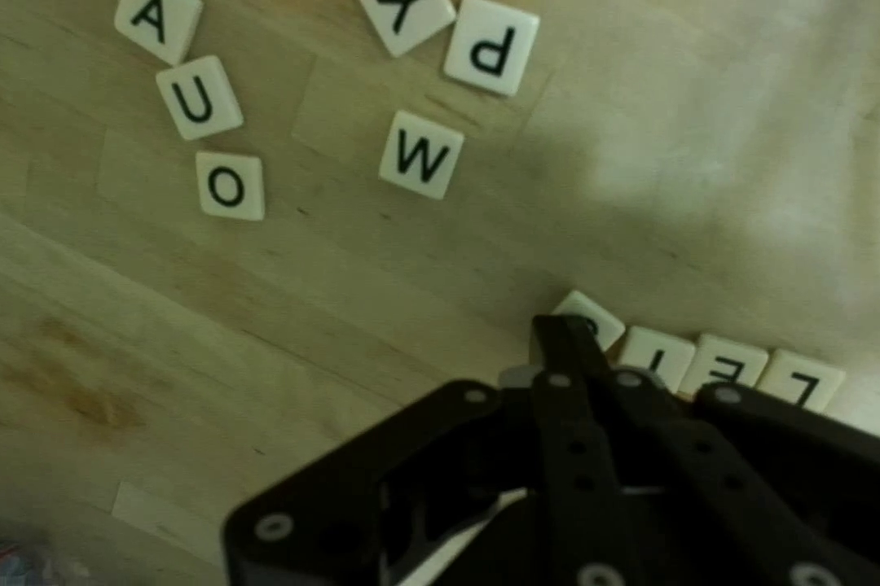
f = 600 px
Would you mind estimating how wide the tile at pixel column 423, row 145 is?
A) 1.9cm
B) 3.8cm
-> A) 1.9cm
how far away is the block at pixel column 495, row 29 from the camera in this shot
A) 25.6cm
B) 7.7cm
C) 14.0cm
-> C) 14.0cm
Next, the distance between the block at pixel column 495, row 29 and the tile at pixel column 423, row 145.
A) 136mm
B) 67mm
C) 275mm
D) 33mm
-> D) 33mm
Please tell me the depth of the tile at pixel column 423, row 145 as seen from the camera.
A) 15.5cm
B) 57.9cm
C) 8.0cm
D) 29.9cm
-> A) 15.5cm
